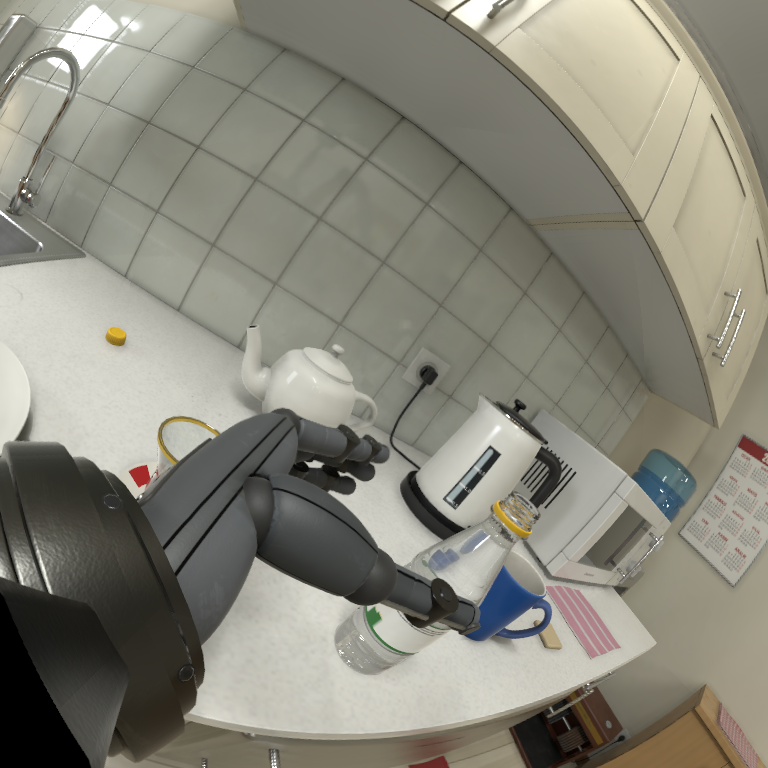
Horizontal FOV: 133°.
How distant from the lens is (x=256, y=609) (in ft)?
0.656

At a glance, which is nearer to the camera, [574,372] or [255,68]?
[255,68]

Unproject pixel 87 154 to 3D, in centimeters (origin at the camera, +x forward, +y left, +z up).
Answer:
(38.8, 65.0, 50.3)

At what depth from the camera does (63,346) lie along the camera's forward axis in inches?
10.24

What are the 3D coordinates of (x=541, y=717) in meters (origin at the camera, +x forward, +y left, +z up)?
(0.971, -0.838, -1.775)

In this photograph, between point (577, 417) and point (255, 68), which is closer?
point (255, 68)

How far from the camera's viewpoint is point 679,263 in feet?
1.295

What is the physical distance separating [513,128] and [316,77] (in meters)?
0.409

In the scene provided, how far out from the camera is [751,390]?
103.7 cm

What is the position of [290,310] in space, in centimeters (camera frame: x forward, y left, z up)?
(62.6, 18.4, 14.5)

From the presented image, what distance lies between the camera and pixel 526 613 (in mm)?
396

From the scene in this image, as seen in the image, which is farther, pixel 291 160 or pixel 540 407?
pixel 540 407

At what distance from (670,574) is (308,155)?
7.312ft

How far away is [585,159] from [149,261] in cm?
79.0

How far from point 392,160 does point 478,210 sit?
0.688ft

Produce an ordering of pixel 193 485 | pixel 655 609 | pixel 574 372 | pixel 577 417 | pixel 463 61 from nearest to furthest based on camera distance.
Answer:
pixel 193 485 < pixel 463 61 < pixel 574 372 < pixel 577 417 < pixel 655 609

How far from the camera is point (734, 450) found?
102.8cm

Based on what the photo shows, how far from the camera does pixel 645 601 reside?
108.5cm

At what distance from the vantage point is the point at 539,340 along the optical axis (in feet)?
2.503

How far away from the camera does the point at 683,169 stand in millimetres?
331

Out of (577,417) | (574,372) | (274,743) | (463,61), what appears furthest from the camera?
(577,417)

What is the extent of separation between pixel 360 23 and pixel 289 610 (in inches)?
28.74

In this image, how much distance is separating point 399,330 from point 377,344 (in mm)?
54
